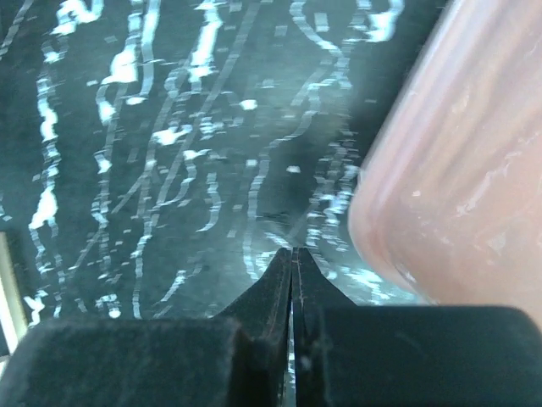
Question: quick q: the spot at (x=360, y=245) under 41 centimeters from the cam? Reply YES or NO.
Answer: YES.

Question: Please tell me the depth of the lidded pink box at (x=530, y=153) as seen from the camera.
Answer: Approximately 21.7 centimeters.

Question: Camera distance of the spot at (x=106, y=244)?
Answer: Approximately 25.7 centimeters.

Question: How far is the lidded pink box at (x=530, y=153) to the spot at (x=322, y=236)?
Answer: Approximately 14.1 centimeters.

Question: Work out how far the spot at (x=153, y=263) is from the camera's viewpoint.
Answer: Approximately 25.7 centimeters.

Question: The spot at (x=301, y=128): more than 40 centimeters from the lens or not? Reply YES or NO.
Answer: NO.

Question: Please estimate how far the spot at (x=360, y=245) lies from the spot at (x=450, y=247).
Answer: Approximately 6.0 centimeters.

